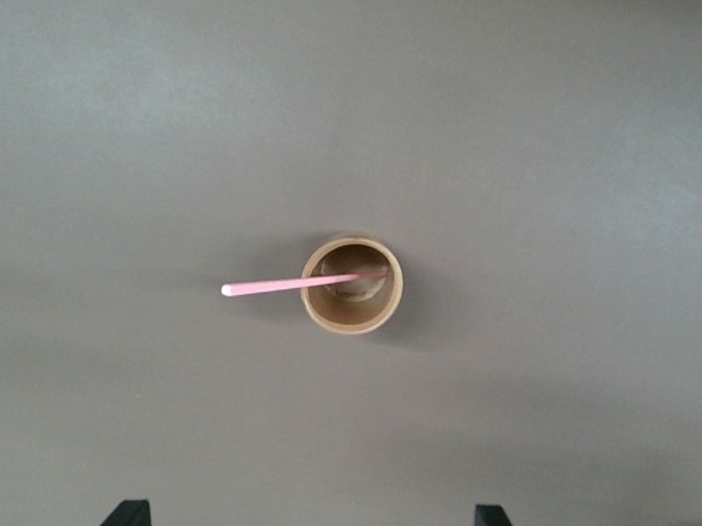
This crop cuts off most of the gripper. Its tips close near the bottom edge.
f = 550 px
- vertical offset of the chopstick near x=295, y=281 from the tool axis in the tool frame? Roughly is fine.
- 6 centimeters up
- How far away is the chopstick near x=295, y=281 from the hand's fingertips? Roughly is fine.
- 27 centimeters
